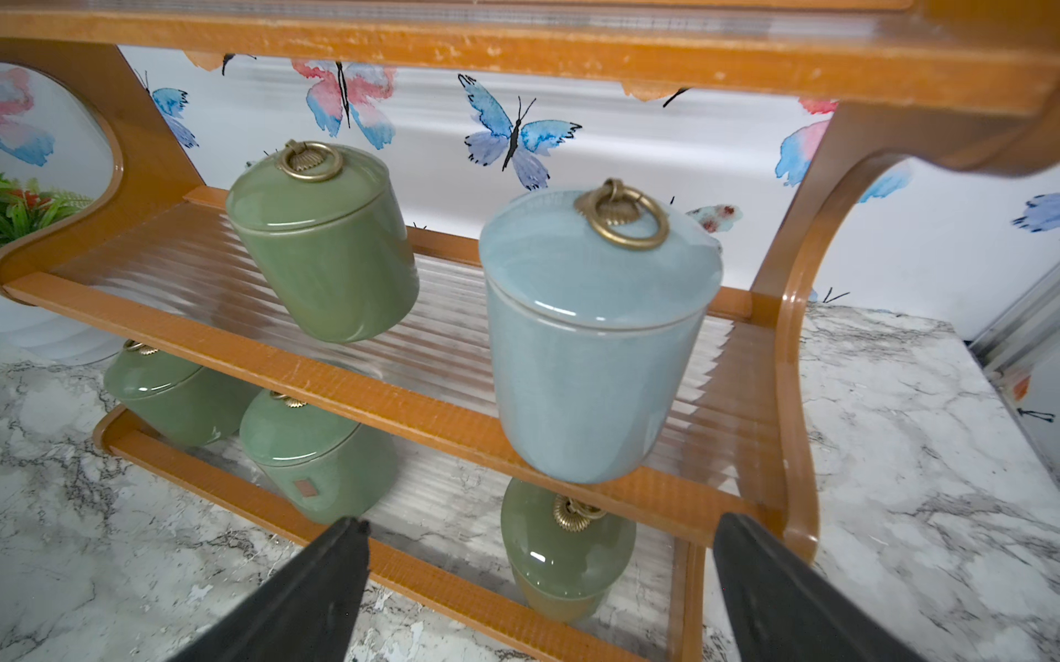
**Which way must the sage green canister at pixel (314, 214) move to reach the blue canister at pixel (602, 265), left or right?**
Right

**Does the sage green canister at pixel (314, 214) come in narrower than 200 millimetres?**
Yes

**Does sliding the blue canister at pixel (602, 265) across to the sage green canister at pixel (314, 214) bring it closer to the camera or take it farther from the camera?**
Farther

